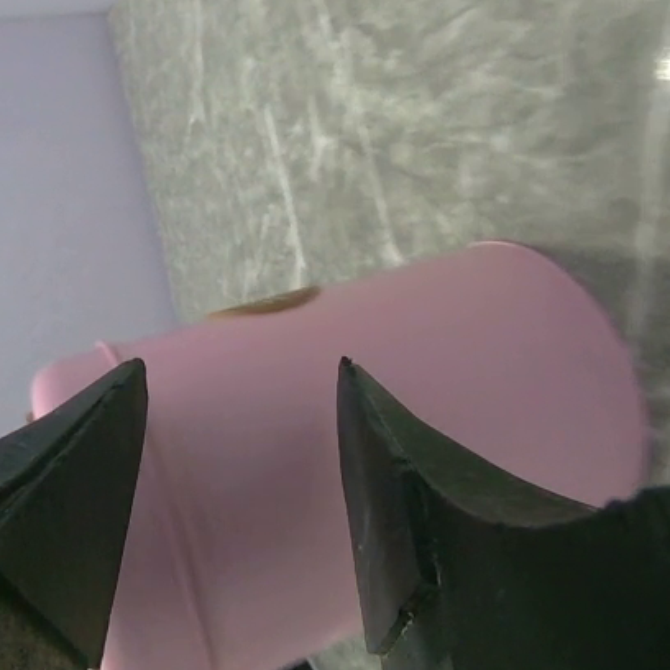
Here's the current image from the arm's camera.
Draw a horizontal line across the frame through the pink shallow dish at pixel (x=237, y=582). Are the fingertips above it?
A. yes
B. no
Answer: A
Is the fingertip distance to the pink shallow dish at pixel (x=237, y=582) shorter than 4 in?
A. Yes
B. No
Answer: A
